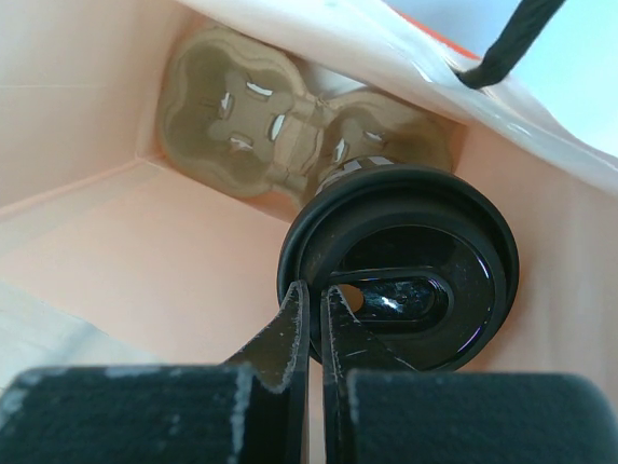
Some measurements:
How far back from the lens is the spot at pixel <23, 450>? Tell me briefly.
3.0 cm.
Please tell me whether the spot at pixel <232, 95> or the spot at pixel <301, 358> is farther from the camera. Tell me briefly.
Probably the spot at pixel <232, 95>.
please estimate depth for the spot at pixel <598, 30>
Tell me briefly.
28.6 cm from the camera.
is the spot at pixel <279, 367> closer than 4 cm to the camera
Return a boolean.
false
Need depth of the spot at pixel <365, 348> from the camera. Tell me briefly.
I'd estimate 8.5 cm.
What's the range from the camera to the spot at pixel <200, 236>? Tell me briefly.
25.1 cm from the camera.
